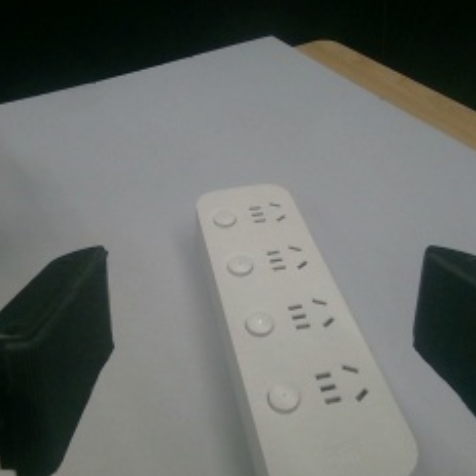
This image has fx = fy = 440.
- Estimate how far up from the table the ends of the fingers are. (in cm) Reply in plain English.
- The drop is 14.3 cm.
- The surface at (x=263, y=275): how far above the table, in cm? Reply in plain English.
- It's 3.3 cm up.
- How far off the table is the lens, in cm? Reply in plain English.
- It's 22.9 cm up.
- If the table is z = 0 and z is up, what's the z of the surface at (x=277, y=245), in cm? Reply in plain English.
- It's 3.3 cm up.
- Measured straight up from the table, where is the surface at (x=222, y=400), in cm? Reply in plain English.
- Its height is 0.0 cm.
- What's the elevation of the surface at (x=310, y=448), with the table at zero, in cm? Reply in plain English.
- It's 3.3 cm up.
